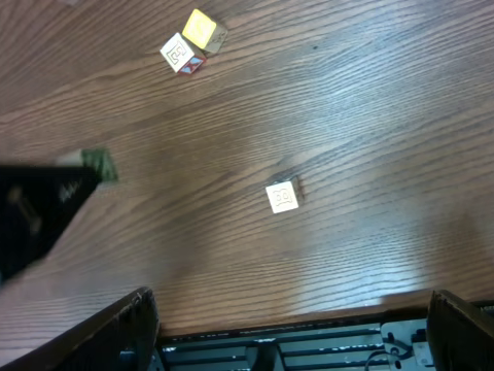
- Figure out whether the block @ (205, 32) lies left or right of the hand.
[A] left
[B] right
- A
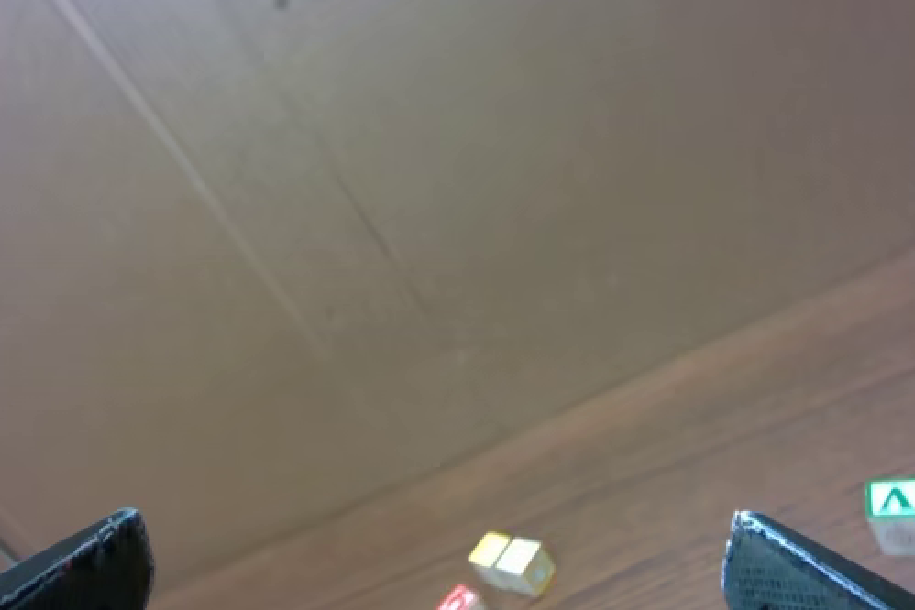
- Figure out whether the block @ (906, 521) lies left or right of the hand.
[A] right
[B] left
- A
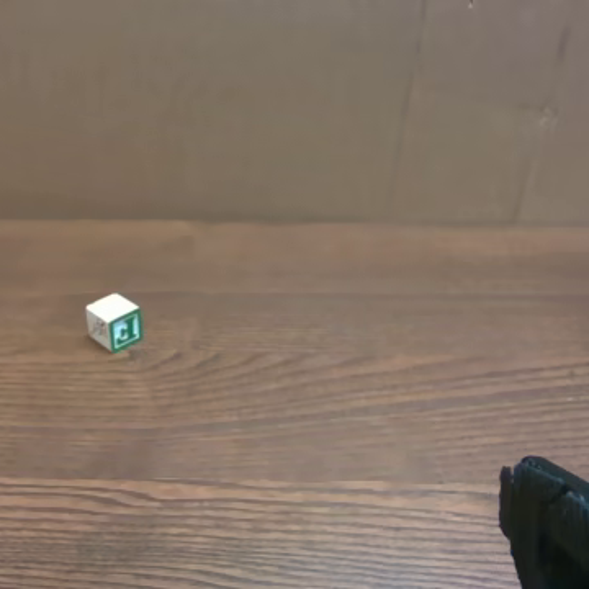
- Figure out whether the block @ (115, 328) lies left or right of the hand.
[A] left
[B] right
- A
